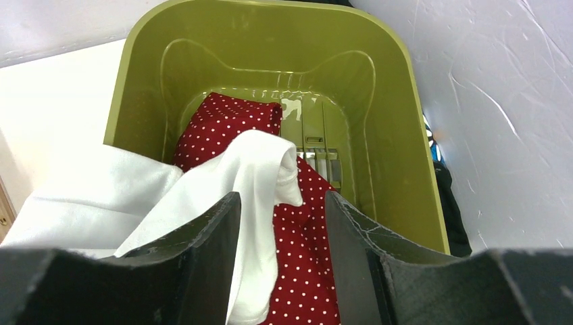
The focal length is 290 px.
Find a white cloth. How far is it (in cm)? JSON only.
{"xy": [88, 190], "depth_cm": 20.5}
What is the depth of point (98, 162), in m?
0.216
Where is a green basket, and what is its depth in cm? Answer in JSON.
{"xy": [399, 135], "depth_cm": 30.8}
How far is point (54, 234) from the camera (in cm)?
18.2
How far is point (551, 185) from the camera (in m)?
0.286
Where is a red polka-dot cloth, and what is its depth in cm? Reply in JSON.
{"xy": [304, 271], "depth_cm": 29.3}
